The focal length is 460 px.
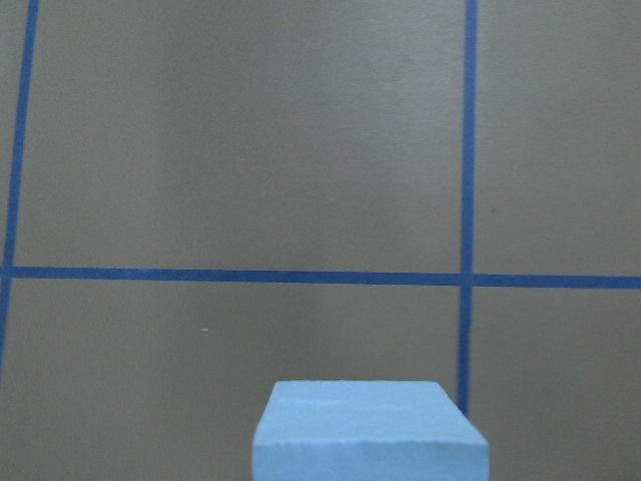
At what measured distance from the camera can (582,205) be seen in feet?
1.229

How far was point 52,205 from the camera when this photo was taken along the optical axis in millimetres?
397

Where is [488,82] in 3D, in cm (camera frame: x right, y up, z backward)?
(14.2, 13.2, -39.0)

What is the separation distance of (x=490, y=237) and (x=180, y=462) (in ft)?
1.003

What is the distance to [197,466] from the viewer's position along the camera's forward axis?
36.7 centimetres

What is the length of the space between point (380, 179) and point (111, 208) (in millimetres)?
228

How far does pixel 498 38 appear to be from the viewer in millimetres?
393

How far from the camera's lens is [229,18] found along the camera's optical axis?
0.407 metres

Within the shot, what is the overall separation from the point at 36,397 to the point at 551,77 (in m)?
0.503

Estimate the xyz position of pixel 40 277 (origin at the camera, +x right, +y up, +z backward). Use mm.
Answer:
(-236, -31, -392)

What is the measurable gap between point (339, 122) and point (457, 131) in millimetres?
99

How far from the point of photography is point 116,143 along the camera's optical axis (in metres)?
0.399

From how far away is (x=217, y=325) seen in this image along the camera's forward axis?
0.378 metres

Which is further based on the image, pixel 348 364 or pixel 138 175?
pixel 138 175

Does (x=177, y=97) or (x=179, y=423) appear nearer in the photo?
(x=179, y=423)

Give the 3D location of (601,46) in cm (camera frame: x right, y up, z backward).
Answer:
(23.7, 16.2, -38.8)

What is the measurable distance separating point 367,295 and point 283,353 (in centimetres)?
8.2

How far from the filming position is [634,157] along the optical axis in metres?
0.377

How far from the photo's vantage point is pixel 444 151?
38.5 cm

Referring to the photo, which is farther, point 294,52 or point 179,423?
point 294,52
